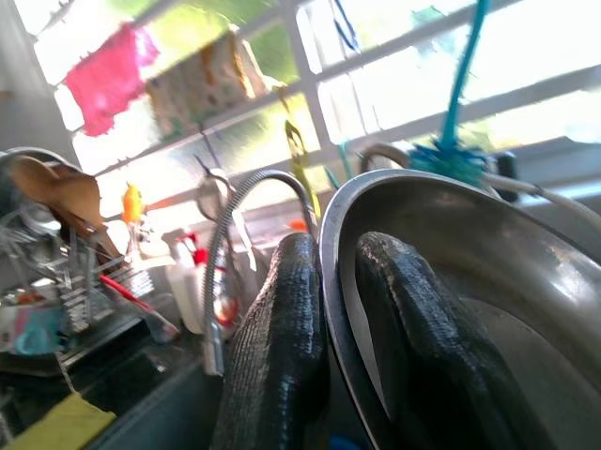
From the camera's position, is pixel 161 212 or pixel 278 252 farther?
pixel 161 212

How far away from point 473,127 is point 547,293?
34.2 cm

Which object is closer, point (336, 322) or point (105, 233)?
point (336, 322)

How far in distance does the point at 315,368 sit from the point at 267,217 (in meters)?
0.61

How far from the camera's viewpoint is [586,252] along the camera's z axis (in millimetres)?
180

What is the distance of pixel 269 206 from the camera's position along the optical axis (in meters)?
0.67

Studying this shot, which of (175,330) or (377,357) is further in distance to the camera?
(175,330)

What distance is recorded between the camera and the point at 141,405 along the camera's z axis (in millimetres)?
541

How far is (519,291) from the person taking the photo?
18.7 cm

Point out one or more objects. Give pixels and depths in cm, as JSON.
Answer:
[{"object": "steel bowl", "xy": [488, 282], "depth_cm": 18.9}]

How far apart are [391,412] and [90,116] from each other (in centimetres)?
95.0

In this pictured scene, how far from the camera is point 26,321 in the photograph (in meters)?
0.75

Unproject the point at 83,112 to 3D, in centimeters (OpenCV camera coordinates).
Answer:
(-49.2, -24.3, 85.4)

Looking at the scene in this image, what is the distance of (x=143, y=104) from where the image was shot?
74.2 centimetres

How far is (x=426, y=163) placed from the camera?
0.30 meters

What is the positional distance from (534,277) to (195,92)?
0.60 metres

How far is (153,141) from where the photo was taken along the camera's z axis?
2.455 feet

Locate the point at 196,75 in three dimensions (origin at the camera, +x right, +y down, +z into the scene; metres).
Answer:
(-0.174, -0.246, 0.639)
